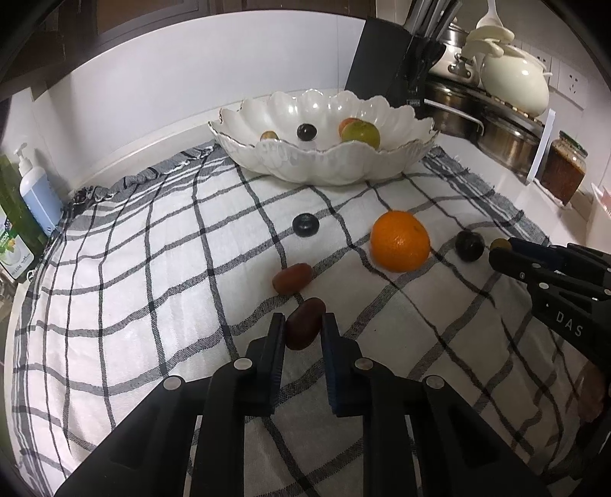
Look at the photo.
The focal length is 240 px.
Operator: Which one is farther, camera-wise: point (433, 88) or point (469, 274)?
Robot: Point (433, 88).
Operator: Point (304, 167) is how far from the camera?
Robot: Around 7.6 in.
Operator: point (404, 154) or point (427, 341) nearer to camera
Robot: Point (427, 341).
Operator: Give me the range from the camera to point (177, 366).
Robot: Around 5.0 in.
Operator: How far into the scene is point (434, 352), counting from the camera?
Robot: Around 4.9 in.
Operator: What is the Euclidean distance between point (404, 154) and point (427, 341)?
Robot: Around 6.2 in.
